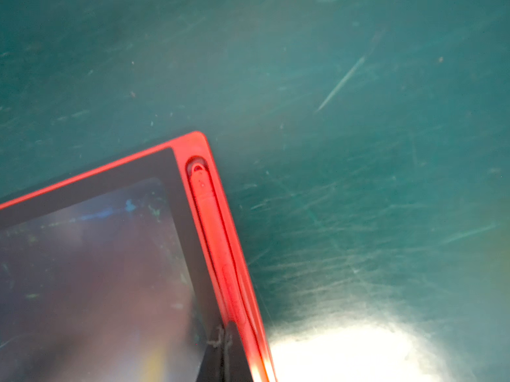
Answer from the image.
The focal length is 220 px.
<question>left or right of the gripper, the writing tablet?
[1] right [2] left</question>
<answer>2</answer>
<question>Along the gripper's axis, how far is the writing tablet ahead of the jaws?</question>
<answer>0.016 m</answer>
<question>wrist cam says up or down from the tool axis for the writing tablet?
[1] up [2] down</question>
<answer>1</answer>
